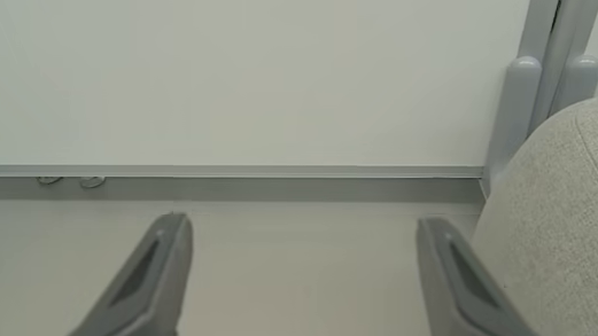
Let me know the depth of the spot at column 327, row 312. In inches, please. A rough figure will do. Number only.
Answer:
26
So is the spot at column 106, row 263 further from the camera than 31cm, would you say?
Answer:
yes
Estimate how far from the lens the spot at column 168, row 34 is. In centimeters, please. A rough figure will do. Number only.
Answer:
65
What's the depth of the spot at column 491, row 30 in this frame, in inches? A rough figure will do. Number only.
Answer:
25
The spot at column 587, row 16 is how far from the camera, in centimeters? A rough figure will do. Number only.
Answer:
62
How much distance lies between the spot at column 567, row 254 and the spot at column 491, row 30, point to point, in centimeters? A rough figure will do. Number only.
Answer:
37
